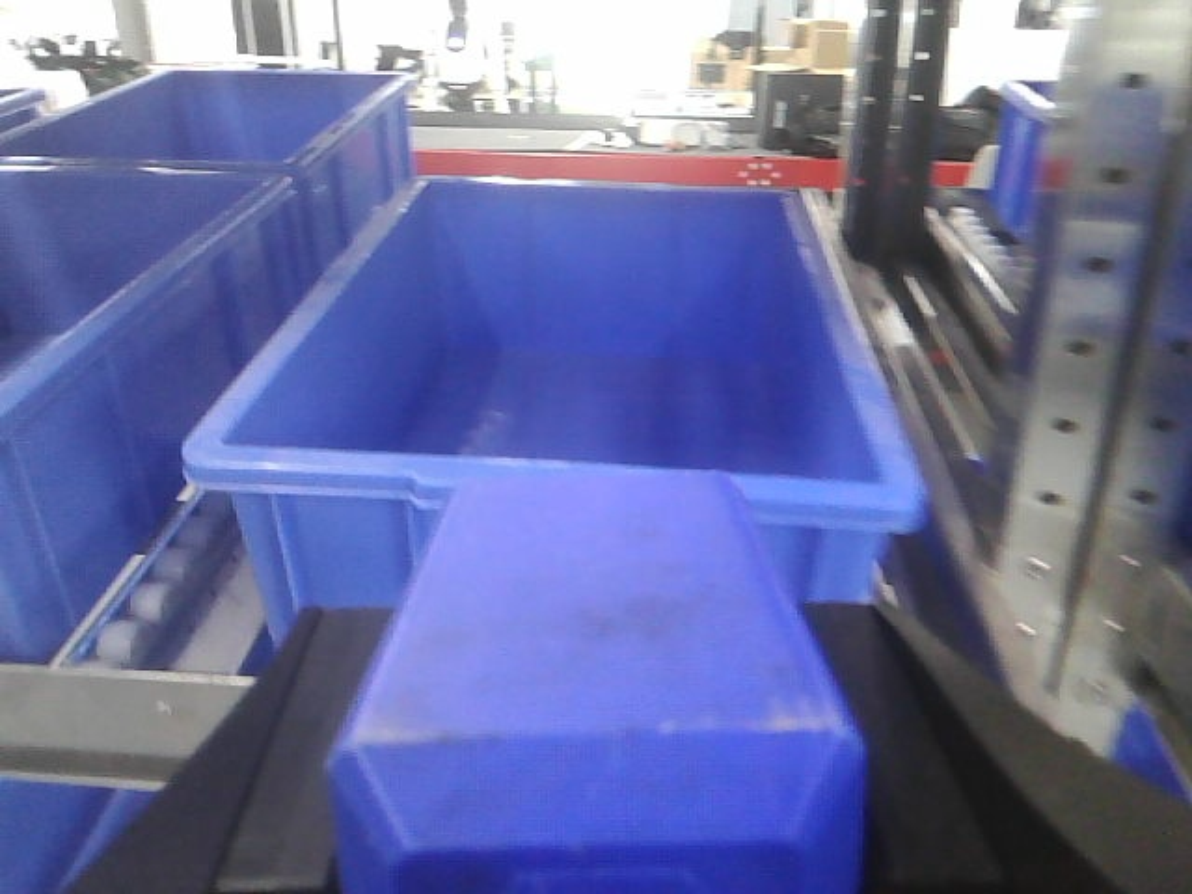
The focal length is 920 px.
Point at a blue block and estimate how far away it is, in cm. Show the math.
Location: (596, 652)
Edges: (364, 681), (833, 681)
Size in pixels = 833 - 364 = 469 px
Actual size: about 3.7 cm
Depth = focal length * actual size / size in pixels = 920 * 3.7 / 469 = 7.3 cm
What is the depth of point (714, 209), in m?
0.781
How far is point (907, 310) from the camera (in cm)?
105.5
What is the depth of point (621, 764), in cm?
6.6
